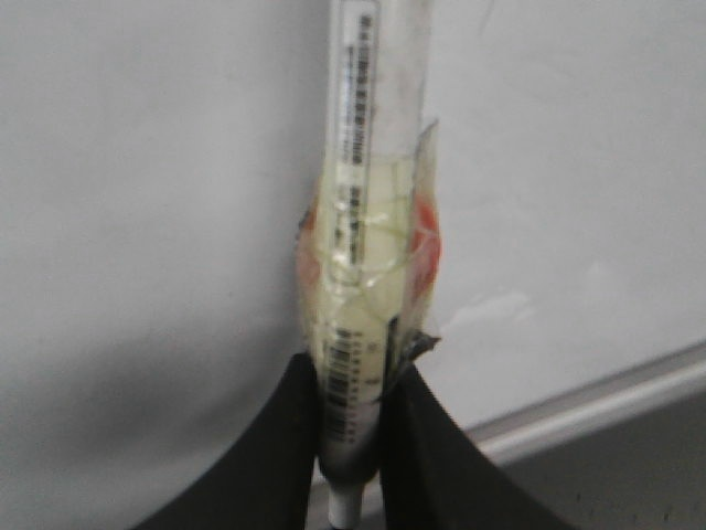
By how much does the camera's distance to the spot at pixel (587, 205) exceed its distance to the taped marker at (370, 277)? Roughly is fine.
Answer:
6 cm
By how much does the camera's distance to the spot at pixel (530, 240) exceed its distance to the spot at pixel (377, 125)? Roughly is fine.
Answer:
7 cm
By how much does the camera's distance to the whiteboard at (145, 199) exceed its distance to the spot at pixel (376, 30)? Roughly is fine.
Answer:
5 cm
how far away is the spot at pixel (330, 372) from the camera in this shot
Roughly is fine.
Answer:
10 cm
